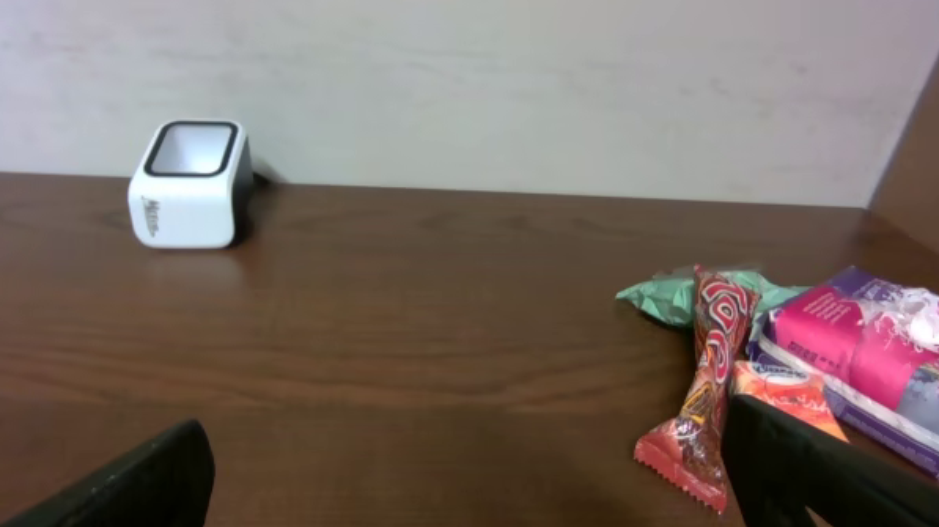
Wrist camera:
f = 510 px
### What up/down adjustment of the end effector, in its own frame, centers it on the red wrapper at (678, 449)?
Down: 5.4 inches.

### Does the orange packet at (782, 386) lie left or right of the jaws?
Right.

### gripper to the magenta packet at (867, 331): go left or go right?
Right.

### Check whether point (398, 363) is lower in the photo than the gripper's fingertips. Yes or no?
No.

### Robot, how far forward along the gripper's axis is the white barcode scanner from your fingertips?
About 13.5 inches.

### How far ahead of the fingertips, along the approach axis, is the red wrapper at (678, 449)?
About 5.6 inches.

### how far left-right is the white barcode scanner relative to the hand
Left: 8.6 inches.

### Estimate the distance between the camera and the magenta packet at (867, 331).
About 12.7 inches.

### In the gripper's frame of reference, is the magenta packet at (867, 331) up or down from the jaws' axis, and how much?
Down: 3.9 inches.

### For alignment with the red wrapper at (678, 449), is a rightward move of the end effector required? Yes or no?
Yes.

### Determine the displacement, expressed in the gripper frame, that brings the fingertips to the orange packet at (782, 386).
Right: 8.0 inches, down: 5.0 inches, forward: 7.2 inches.

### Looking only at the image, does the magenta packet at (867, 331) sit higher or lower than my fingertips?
Higher.

